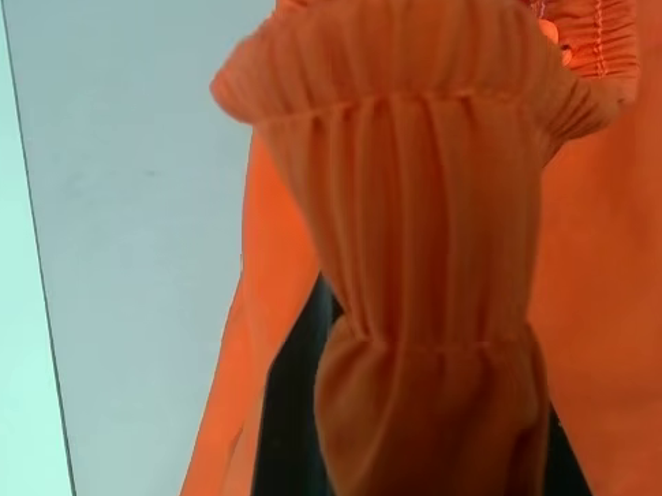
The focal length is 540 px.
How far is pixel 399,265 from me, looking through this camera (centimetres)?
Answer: Roughly 7.0 cm
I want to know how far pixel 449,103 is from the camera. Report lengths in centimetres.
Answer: Roughly 7.1 cm
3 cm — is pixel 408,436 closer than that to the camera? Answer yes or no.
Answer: No
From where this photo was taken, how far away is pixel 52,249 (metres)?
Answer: Roughly 0.271 m
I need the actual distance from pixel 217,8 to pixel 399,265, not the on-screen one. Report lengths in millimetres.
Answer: Roughly 272 mm
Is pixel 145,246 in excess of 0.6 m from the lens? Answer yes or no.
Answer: No
